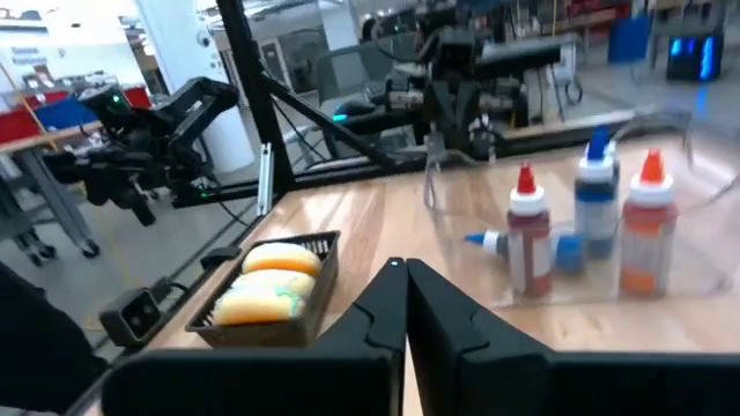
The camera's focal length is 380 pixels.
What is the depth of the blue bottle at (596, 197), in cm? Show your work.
Real size ~ 12.4 cm
Endpoints: (596, 131), (596, 258)
Size in pixels = 258 - 131 = 127 px
Depth = focal length * real size / size in pixels = 380 * 12.4 / 127 = 37.1 cm
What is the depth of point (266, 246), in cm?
38.5
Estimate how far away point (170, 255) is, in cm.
247.0
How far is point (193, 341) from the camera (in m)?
0.394
